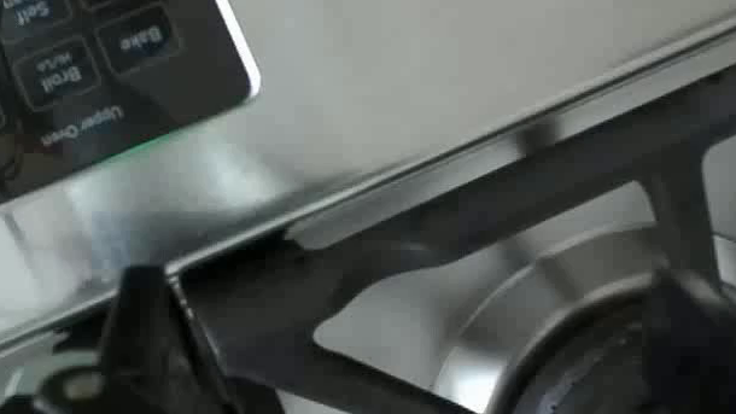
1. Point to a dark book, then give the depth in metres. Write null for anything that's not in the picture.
null
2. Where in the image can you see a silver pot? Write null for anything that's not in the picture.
null
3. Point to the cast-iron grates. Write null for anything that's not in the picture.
column 545, row 182
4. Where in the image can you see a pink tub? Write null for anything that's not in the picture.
null
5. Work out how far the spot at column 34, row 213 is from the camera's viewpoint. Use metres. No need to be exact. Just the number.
0.22
